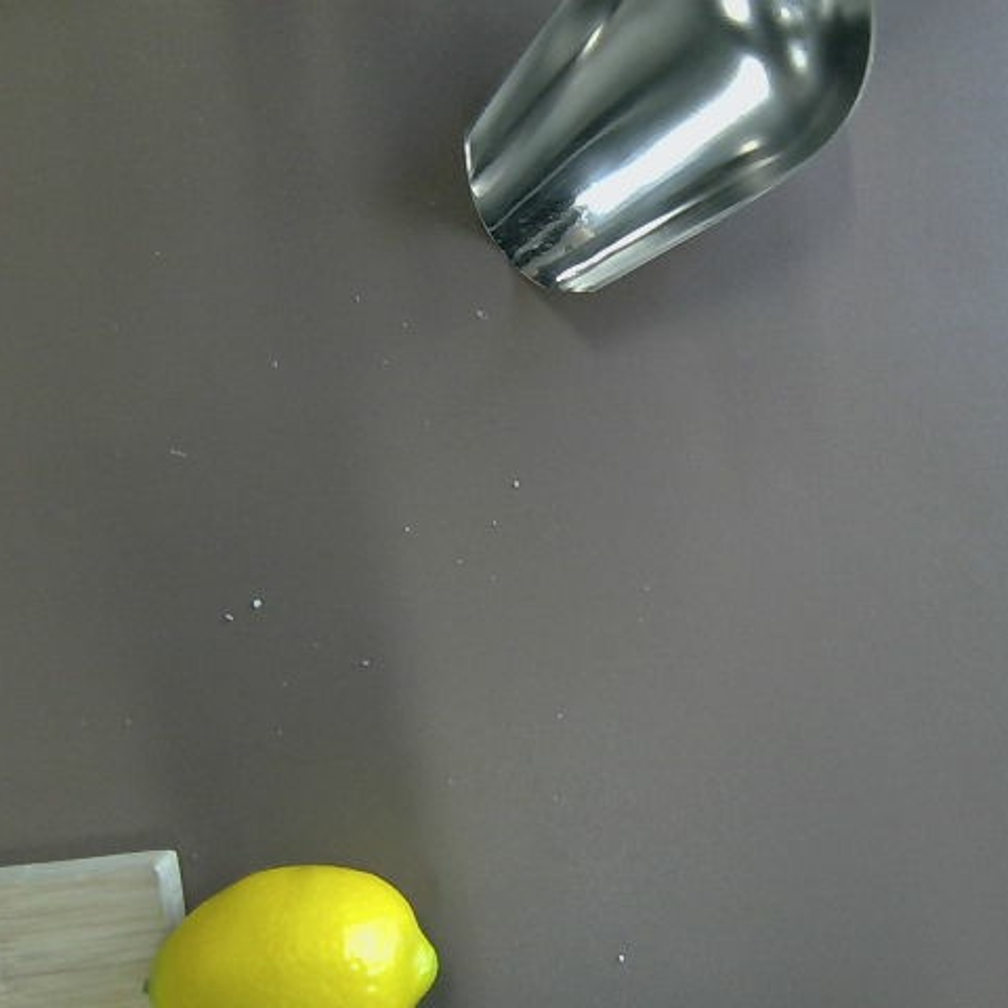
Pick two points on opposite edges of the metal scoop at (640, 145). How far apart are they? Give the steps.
True size: about 12.1 cm
Opposite edges: (465, 145), (820, 145)
Apparent size = 820 - 465 = 355 px
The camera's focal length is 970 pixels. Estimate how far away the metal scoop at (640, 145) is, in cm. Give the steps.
Depth = focal length * true size / apparent size = 970 * 12.1 / 355 = 33.1 cm
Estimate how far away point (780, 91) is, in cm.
33.1
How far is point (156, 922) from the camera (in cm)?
34.4
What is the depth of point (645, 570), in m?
0.361
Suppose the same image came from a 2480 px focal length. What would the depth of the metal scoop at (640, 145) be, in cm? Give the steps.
Depth = focal length * true size / apparent size = 2480 * 12.1 / 355 = 84.5 cm
